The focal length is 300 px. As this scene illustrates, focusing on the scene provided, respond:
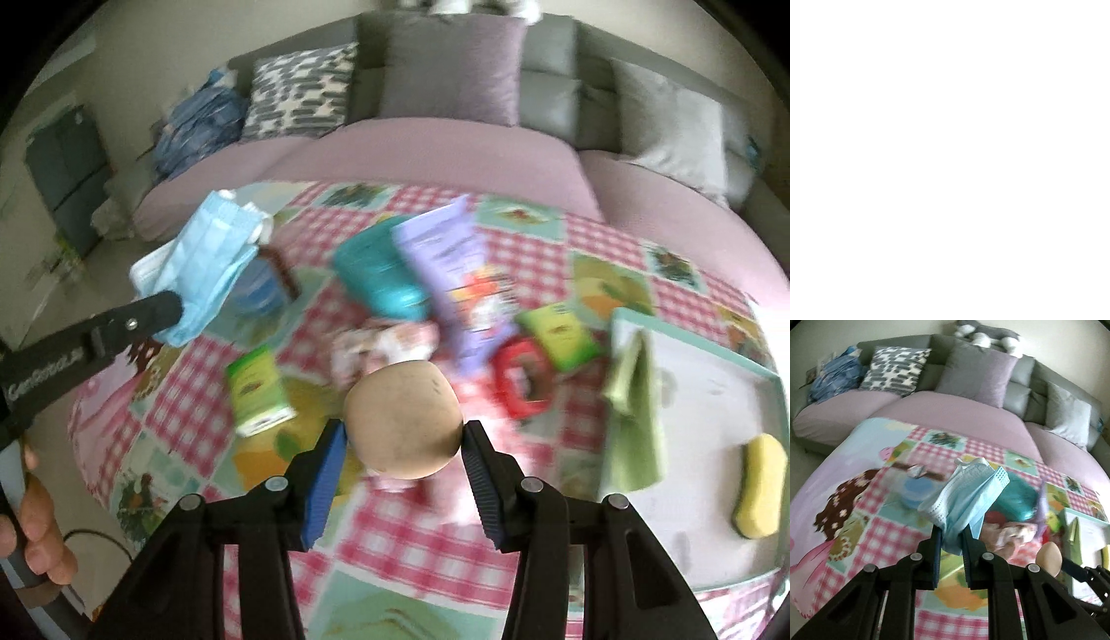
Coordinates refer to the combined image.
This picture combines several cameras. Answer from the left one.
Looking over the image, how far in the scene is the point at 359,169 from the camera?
50.2 cm

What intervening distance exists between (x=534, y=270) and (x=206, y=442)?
0.36 m

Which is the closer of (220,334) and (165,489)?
(165,489)

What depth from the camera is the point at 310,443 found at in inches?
8.36

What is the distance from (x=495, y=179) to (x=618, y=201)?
0.27m

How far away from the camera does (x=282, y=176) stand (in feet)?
1.77

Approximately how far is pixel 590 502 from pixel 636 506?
0.16m

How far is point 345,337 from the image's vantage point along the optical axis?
0.19 metres

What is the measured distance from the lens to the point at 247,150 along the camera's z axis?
744mm

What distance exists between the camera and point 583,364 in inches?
8.07

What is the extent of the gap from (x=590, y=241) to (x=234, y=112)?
4.454 ft

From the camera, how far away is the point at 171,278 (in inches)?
4.68

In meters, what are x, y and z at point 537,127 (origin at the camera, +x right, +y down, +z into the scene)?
(0.411, -0.665, 0.668)

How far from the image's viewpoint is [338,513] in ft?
0.59

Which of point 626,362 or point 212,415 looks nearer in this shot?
point 626,362

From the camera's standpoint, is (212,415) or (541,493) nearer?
(541,493)

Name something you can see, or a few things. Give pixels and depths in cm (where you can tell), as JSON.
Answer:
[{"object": "yellow sponge", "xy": [761, 485]}, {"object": "green cloth", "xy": [635, 418], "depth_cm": 16.9}]

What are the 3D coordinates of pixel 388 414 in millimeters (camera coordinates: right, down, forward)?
(-4, 26, 114)
